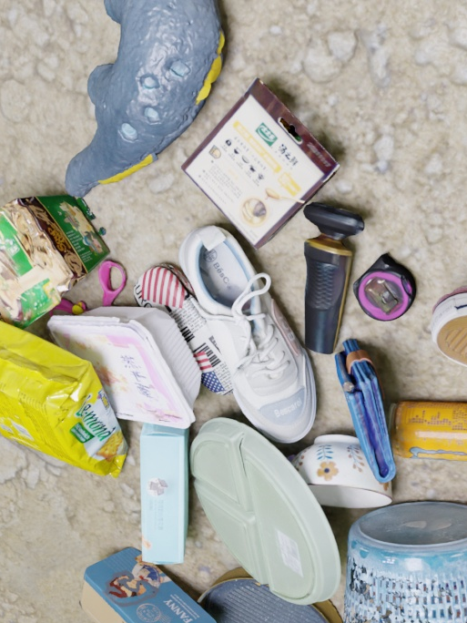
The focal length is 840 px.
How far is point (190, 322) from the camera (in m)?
0.88
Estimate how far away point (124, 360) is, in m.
0.87
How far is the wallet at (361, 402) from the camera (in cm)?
81.8
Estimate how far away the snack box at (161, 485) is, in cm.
96.5
